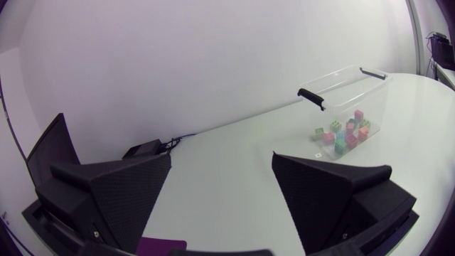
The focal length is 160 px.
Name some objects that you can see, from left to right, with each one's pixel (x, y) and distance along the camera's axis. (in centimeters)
- black cable: [167, 147], 79.7 cm
- colorful small cube: [319, 132], 43.5 cm
- colorful small cube: [328, 138], 40.3 cm
- colorful small cube: [340, 146], 32.5 cm
- colorful small cube: [340, 134], 30.2 cm
- colorful small cube: [350, 127], 29.0 cm
- colorful small cube: [352, 141], 31.7 cm
- colorful small cube: [358, 114], 27.4 cm

